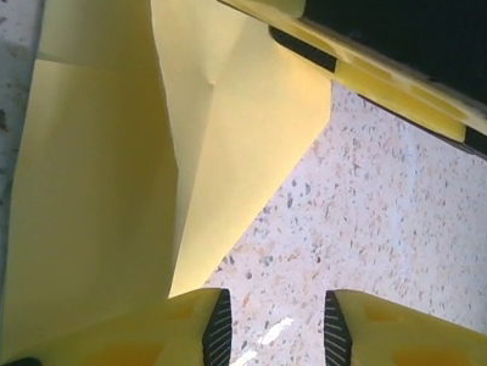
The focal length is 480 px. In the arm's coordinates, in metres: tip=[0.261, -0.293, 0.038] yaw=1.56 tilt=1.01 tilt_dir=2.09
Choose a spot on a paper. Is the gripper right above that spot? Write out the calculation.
Paper: at (101, 211)
Where the gripper would land: (178, 281)
Offset right in the image ≈ -0.020 m
Offset up in the image ≈ 0.019 m
Image right, in the arm's axes = (cos(yaw), sin(yaw)) = (cos(1.56), sin(1.56)) = (0.011, 1.000)
Image up, in the arm's axes = (-sin(yaw), cos(yaw)) = (-1.000, 0.011)
Move = offset right × image right + offset up × image up = -0.020 × (0.011, 1.000) + 0.019 × (-1.000, 0.011) = (-0.019, -0.020) m
Target = tip + move = (0.261, -0.293) + (-0.019, -0.020) = (0.242, -0.313) m
Length of the move = √((-0.019)² + (-0.020)²) = 0.028 m
Lined up (within 0.02 m)? 0.028 ≥ 0.02, so no
